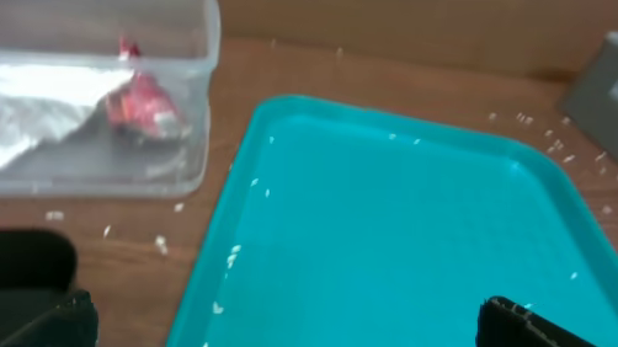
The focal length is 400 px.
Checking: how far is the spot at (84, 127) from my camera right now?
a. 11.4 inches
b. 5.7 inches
a. 11.4 inches
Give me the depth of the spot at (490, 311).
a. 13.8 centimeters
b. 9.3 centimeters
b. 9.3 centimeters
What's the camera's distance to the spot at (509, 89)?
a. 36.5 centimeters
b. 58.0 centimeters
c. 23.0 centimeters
b. 58.0 centimeters
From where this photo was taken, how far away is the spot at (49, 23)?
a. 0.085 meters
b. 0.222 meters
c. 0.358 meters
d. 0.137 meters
c. 0.358 meters
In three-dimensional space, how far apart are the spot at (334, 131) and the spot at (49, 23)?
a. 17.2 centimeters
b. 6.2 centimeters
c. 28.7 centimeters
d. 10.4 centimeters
c. 28.7 centimeters
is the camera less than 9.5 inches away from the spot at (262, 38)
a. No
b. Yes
a. No
